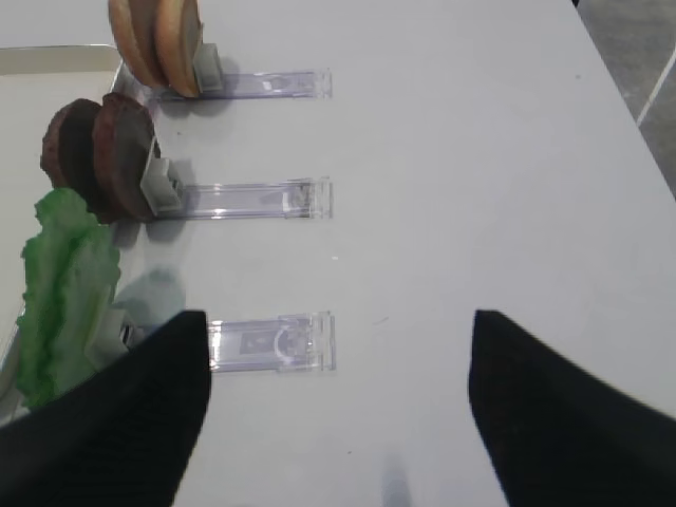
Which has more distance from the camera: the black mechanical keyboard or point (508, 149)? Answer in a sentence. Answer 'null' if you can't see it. null
What distance is there between point (290, 280) and point (325, 382)? Roughly is fine. Answer in a sentence. Point (325, 382) lies at a distance from point (290, 280) of about 76 millimetres.
What is the distance between the camera and point (368, 51)? Roughly is fine. Answer in a sentence. The range from the camera to point (368, 51) is 513 millimetres.
Where in the image do you see the lettuce, and how far from the camera (in millimetres)? Answer 'null' if you can't see it. (69, 292), 234 millimetres
